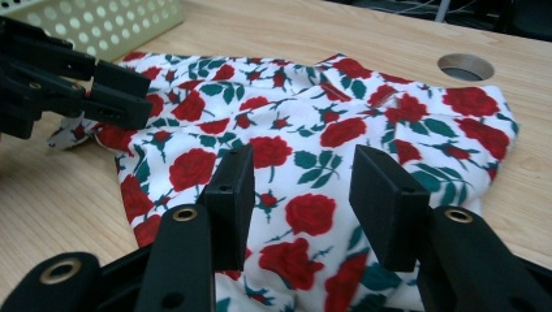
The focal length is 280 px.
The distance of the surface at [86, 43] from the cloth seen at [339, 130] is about 28 cm.
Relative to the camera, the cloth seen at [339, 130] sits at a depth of 20 cm.
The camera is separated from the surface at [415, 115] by 20 cm.
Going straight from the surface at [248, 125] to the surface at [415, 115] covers 13 cm.
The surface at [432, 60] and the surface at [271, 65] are 17 cm apart.
